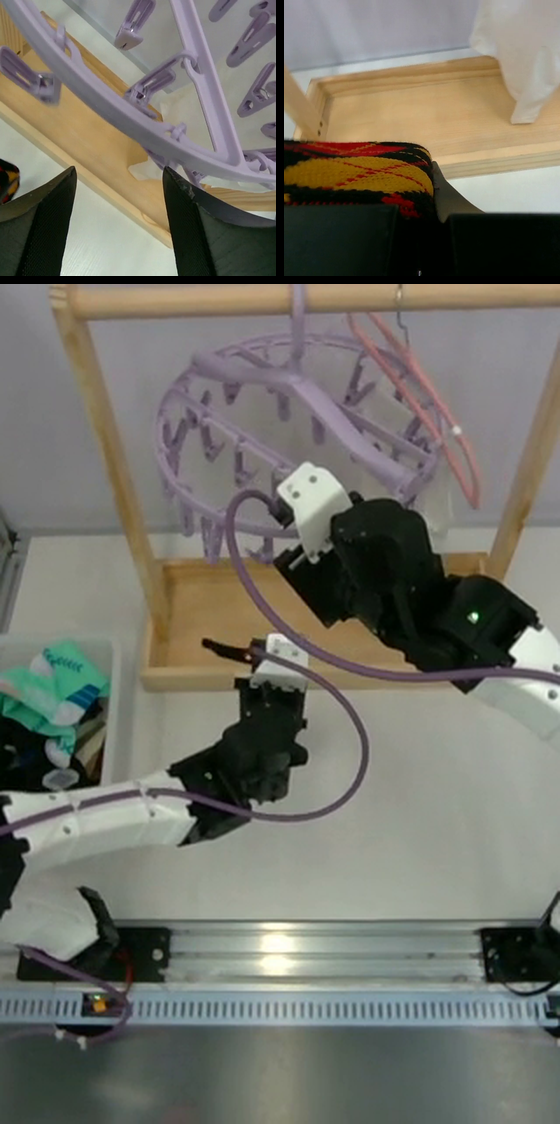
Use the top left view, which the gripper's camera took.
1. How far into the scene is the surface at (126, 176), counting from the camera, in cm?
52.5 centimeters, roughly.
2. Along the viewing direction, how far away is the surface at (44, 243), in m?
0.085 meters.
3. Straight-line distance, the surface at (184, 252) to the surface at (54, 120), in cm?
Roughly 44.6 centimeters in a straight line.
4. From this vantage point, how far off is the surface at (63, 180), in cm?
Its depth is about 11.4 centimeters.
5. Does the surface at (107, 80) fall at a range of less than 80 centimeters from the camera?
yes
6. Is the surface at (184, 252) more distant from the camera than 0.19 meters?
no
